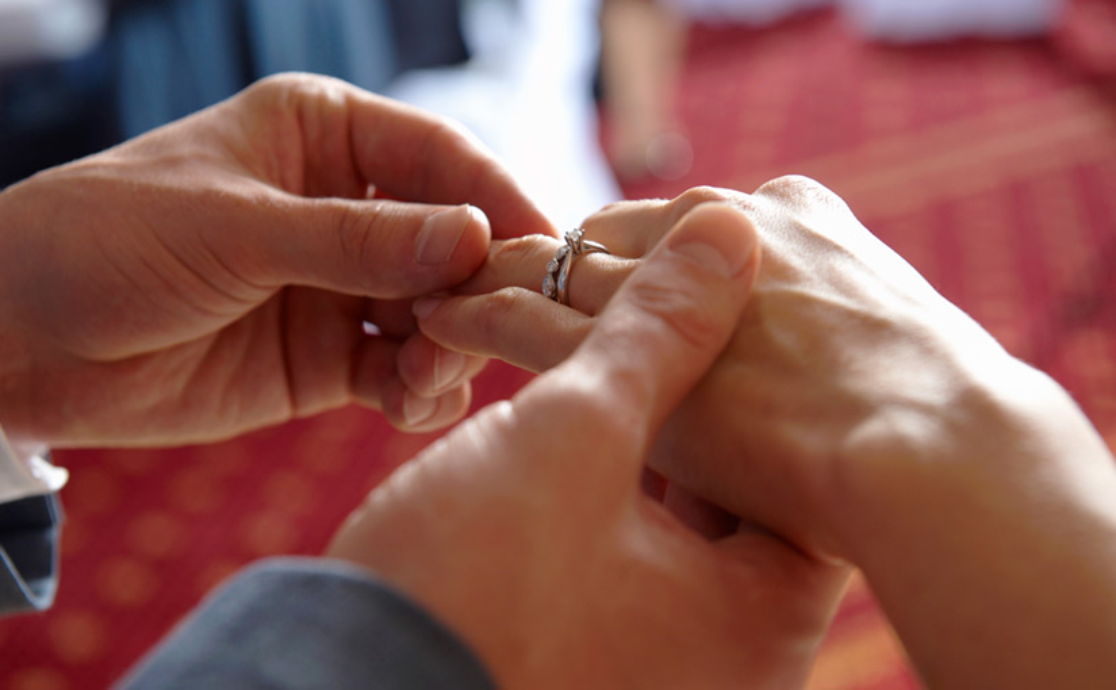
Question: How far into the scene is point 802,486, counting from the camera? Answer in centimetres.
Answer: 27.7

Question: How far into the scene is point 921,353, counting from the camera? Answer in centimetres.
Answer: 28.3

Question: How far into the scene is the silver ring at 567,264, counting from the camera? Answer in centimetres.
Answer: 34.4

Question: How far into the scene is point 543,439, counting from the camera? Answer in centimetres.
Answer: 24.4

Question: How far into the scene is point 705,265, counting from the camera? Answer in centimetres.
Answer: 27.9

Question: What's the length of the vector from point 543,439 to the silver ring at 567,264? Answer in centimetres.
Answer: 10.8

